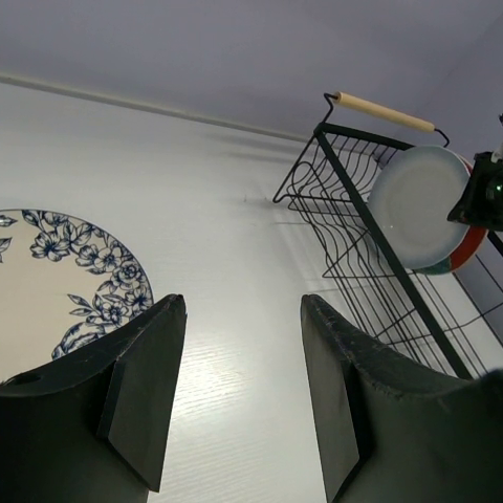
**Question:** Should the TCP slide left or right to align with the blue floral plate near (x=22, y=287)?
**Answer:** Left

